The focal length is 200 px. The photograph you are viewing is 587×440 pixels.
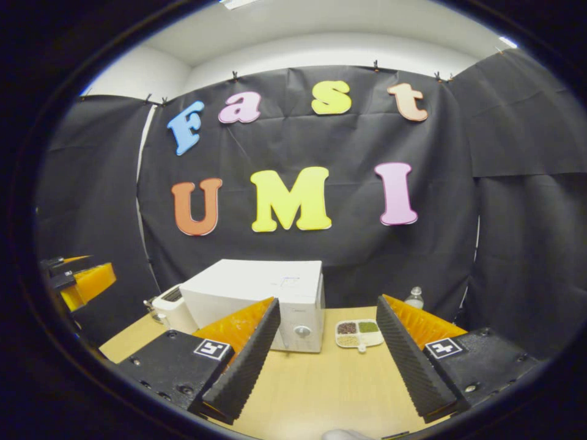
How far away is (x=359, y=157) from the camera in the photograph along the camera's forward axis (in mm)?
779

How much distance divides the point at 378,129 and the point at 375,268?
72.7 centimetres

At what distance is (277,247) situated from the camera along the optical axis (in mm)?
882

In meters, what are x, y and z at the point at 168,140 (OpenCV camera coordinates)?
(-0.793, -0.547, 0.927)

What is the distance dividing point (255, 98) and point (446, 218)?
1149 mm

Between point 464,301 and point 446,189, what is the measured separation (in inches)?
28.53

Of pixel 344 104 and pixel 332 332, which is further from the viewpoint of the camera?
pixel 344 104

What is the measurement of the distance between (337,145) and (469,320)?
4.135ft

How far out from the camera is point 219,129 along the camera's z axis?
86.6 centimetres

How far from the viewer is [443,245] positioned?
0.698 meters

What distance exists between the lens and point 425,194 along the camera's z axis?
2.340 feet

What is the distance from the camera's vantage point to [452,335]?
2.28 inches

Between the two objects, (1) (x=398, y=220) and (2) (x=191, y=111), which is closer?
(1) (x=398, y=220)

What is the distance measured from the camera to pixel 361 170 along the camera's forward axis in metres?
0.785

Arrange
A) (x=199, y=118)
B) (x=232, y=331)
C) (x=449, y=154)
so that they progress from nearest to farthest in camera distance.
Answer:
(x=232, y=331)
(x=449, y=154)
(x=199, y=118)

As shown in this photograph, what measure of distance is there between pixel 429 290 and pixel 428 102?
44.02 inches

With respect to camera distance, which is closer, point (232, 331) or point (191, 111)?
point (232, 331)

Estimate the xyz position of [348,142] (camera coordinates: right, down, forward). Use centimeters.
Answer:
(23.7, -39.7, 78.7)

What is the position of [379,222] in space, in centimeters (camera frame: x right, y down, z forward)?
(36.4, 1.2, 77.3)

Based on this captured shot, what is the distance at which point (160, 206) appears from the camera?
97.4 cm

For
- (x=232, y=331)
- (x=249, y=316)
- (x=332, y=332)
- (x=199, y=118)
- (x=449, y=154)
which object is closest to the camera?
(x=232, y=331)

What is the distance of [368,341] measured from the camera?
462 mm

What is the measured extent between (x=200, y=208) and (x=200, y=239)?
0.183 metres
